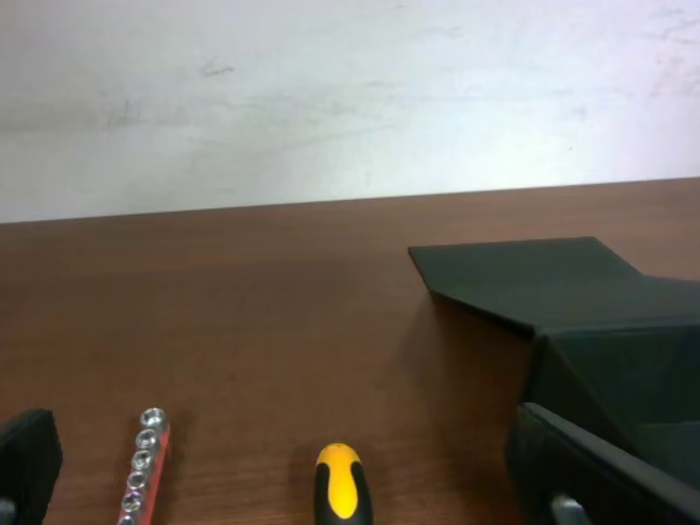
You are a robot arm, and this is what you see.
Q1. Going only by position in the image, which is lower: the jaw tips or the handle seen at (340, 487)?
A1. In the image, the handle seen at (340, 487) appears lower than the jaw tips.

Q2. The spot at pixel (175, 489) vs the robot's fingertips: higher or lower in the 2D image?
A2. In the 2D image, the spot at pixel (175, 489) appears lower than the robot's fingertips.

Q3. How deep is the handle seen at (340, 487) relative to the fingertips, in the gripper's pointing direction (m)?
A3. 0.091m or so.

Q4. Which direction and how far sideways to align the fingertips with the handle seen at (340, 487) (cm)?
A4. 2.8cm to the right, more or less.

